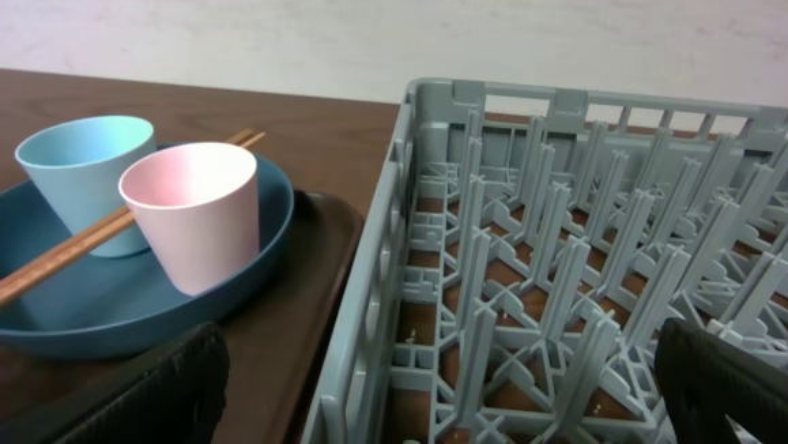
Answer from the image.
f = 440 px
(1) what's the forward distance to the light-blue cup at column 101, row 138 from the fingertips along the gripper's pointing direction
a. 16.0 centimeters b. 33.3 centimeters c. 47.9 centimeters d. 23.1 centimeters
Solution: d
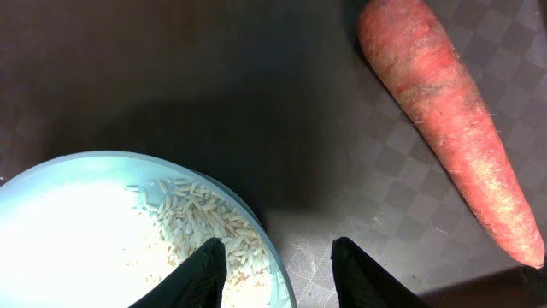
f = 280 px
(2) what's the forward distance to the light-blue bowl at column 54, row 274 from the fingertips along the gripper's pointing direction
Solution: 1.3 centimeters
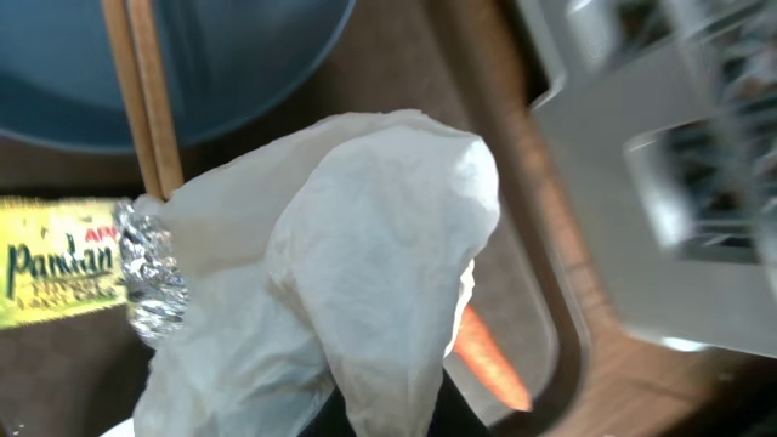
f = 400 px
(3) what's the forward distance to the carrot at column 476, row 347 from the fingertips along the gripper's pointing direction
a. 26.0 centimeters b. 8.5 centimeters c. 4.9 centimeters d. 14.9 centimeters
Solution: b
